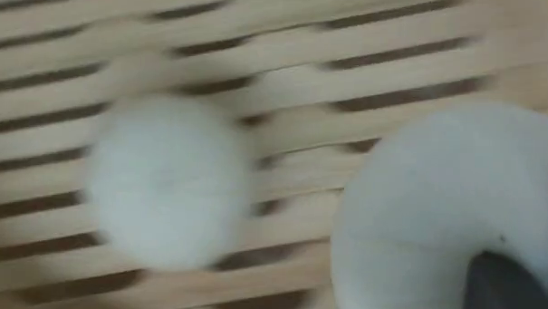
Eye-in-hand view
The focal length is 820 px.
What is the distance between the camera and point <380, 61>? 27.6 centimeters
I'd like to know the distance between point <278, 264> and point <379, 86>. 6.8 centimeters
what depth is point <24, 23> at 27.7 centimeters
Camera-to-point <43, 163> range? 27.1 centimeters
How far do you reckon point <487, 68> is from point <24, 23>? 15.6 centimeters
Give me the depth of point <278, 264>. 25.9 centimeters
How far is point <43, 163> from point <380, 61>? 11.8 centimeters
